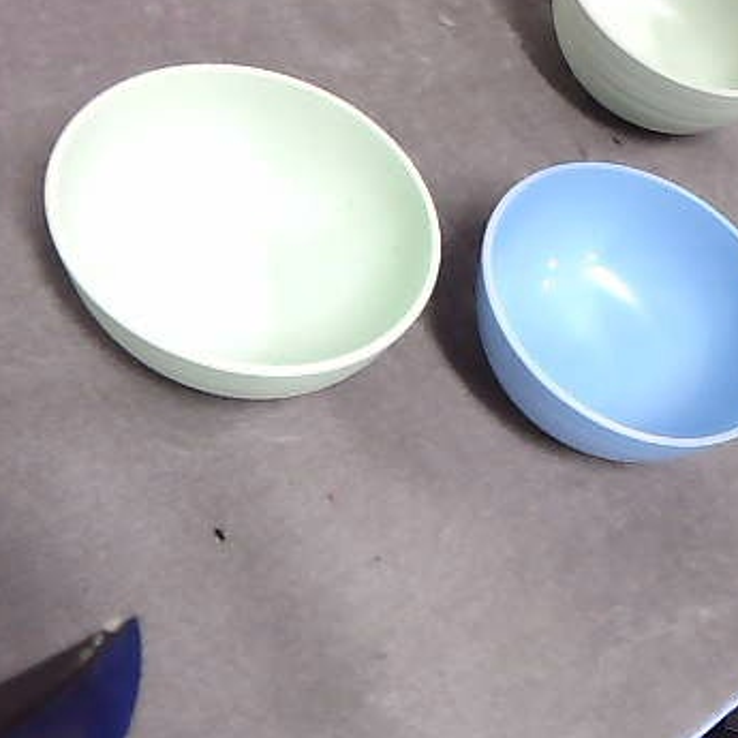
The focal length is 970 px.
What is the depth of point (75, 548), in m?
0.331
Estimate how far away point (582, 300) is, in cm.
45.0
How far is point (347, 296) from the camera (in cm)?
39.0
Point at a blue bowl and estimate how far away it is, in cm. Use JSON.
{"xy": [636, 306], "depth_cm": 45.3}
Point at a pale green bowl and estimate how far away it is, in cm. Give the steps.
Position in the image: (242, 229)
Endpoints: (126, 82), (357, 371)
Size in the image = √((357 − 126)² + (371 − 82)²) = 370 px
Real size ≈ 14.0 cm
Distance from the camera = focal length × real size / size in the image = 970 × 14.0 / 370 = 36.7 cm
